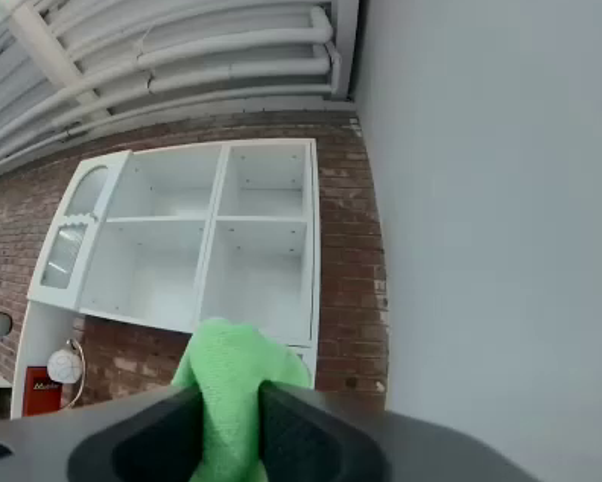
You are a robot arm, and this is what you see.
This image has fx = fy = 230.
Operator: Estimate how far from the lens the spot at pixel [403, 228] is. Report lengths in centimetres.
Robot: Approximately 84.2cm
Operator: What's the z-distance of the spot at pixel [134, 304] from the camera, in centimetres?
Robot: Approximately 71.7cm
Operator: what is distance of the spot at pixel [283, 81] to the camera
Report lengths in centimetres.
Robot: Approximately 118.2cm
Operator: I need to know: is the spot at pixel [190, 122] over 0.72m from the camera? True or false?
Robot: True
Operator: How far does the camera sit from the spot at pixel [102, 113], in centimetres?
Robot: Approximately 112.3cm
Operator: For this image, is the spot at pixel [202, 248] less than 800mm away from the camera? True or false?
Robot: True
